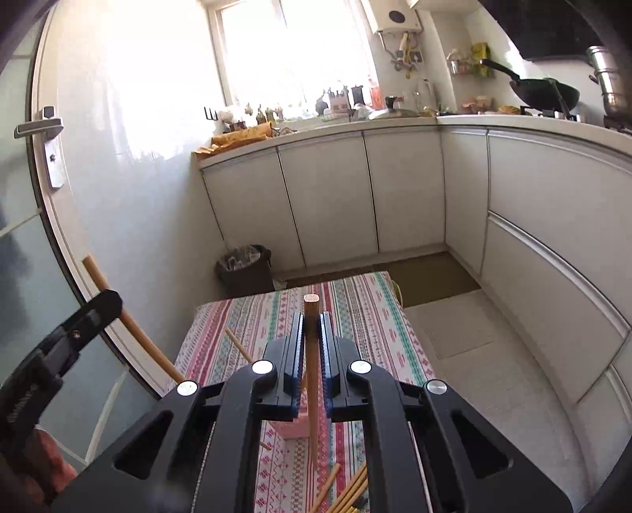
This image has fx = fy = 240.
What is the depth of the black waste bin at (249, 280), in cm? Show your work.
True size ≈ 25.6 cm
Edge pixels: (218, 275), (270, 266)
Apparent size = √((270 − 218)² + (275 − 266)²) = 53 px
Distance = focal length × true size / apparent size = 240 × 25.6 / 53 = 115.9 cm
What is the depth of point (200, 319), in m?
0.702
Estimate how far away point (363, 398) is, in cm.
7.0
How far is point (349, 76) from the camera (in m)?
1.389
